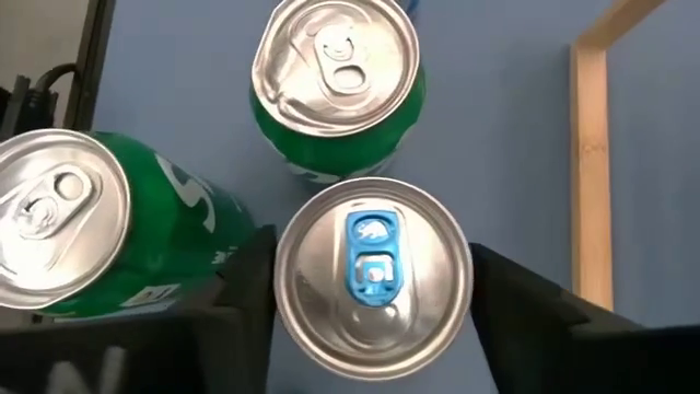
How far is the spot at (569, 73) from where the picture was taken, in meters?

About 0.236 m.

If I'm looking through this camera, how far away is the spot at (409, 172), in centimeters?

The depth is 22.4 cm.

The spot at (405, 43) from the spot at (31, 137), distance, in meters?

About 0.117 m, straight-line.

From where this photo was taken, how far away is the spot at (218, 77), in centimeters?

About 23.5 cm.

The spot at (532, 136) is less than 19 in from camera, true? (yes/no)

Yes

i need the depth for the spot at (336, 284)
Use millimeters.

Roughly 90 mm.

